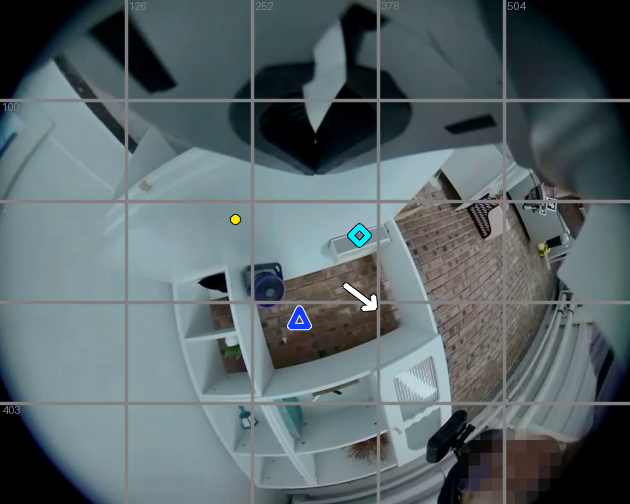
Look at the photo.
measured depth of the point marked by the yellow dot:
292 millimeters
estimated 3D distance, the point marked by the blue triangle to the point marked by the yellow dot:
627 millimeters
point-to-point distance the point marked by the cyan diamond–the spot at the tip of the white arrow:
429 millimeters
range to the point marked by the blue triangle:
750 millimeters
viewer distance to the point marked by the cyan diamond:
585 millimeters
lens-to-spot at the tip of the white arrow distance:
750 millimeters
